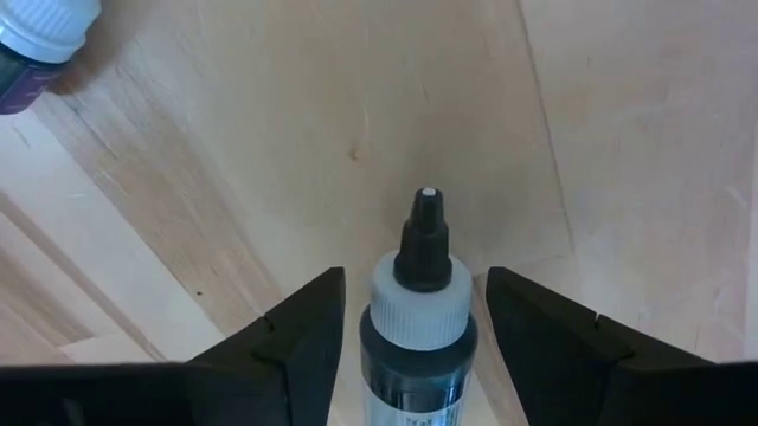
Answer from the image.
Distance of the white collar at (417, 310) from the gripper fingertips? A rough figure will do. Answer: 2 centimeters
